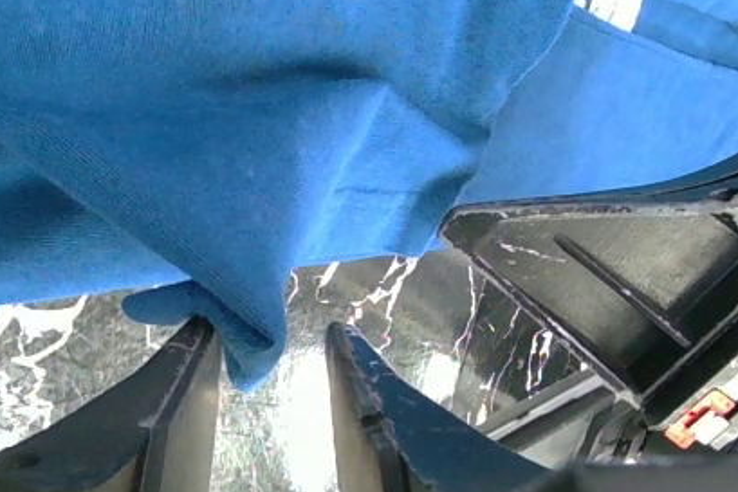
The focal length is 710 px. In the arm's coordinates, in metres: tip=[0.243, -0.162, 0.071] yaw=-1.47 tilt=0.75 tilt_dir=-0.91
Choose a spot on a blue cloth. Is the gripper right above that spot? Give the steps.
Blue cloth: at (33, 53)
Spot straight below the gripper: (268, 331)
Error right in the image ≈ -0.026 m
Error up in the image ≈ 0.054 m
Image right, in the arm's axes = (cos(yaw), sin(yaw)) = (cos(-1.47), sin(-1.47)) = (0.101, -0.995)
Image up, in the arm's axes = (-sin(yaw), cos(yaw)) = (0.995, 0.101)
Move = error right × image right + error up × image up = -0.026 × (0.101, -0.995) + 0.054 × (0.995, 0.101) = (0.051, 0.031) m
New position = tip + move = (0.243, -0.162) + (0.051, 0.031) = (0.294, -0.131) m
Distance to move = √(0.051² + 0.031²) = 0.060 m
Lined up (within 0.02 m)? 0.060 ≥ 0.02, so no
